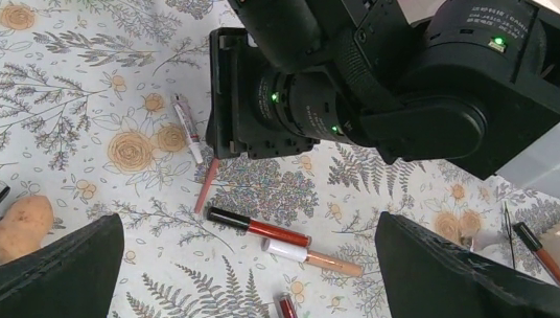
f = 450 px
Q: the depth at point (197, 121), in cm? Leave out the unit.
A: 43.8
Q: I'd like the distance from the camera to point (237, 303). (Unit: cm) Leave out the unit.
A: 39.2
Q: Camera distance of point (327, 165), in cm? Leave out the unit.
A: 48.8
